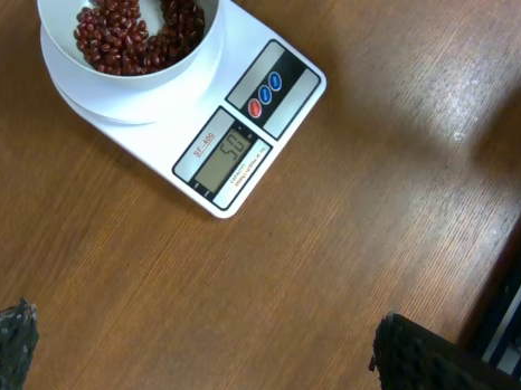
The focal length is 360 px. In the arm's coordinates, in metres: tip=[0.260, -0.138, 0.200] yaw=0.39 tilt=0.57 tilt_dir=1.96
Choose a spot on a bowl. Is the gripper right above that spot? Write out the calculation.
Bowl: at (56, 17)
Going straight down, the gripper lands at: (210, 271)
Offset right in the picture ≈ -0.107 m
Offset up in the picture ≈ 0.177 m
Picture right, in the arm's axes = (cos(yaw), sin(yaw)) = (cos(0.39), sin(0.39)) = (0.925, 0.380)
Picture up, in the arm's axes = (-sin(yaw), cos(yaw)) = (-0.380, 0.925)
Move = offset right * picture right + offset up * picture up = -0.107 * (0.925, 0.380) + 0.177 * (-0.380, 0.925) = (-0.166, 0.123) m
Target = tip + move = (0.260, -0.138) + (-0.166, 0.123) = (0.094, -0.015) m
Length of the move = sqrt((-0.166)^2 + 0.123^2) = 0.207 m
Lined up (within 0.02 m)? 0.207 >= 0.02, so no
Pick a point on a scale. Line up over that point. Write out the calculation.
Scale: at (207, 126)
Going straight down, the gripper lands at: (210, 271)
Offset right in the picture ≈ -0.003 m
Offset up in the picture ≈ 0.117 m
Picture right, in the arm's axes = (cos(yaw), sin(yaw)) = (cos(0.39), sin(0.39)) = (0.925, 0.380)
Picture up, in the arm's axes = (-sin(yaw), cos(yaw)) = (-0.380, 0.925)
Move = offset right * picture right + offset up * picture up = -0.003 * (0.925, 0.380) + 0.117 * (-0.380, 0.925) = (-0.047, 0.107) m
Target = tip + move = (0.260, -0.138) + (-0.047, 0.107) = (0.213, -0.031) m
Length of the move = sqrt((-0.047)^2 + 0.107^2) = 0.117 m
Lined up before the move (within 0.02 m)? 0.117 >= 0.02, so no
